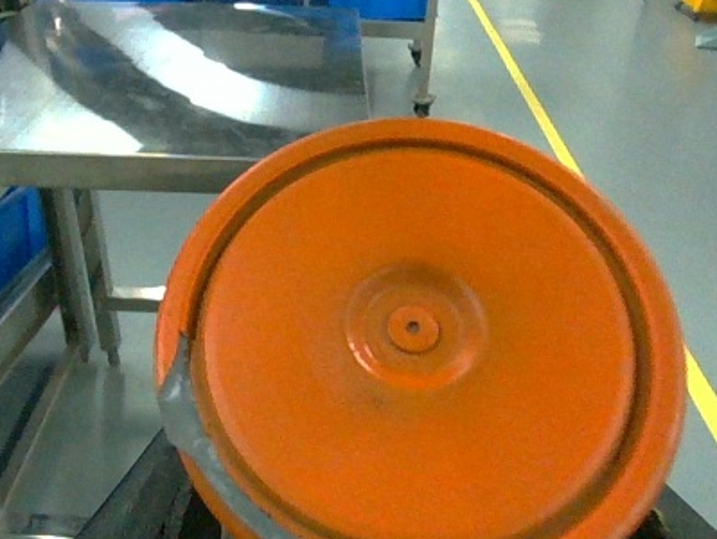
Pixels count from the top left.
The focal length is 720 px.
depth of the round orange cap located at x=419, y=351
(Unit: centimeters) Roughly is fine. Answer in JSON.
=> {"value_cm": 7}
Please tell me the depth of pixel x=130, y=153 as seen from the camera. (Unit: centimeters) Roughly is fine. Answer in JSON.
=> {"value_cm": 67}
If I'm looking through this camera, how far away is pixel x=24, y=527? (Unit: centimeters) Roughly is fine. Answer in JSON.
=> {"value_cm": 99}
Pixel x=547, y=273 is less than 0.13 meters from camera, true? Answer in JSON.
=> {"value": true}
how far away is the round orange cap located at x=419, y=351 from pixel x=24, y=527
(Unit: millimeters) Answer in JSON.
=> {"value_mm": 1097}
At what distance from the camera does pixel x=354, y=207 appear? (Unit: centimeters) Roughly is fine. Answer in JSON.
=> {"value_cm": 7}
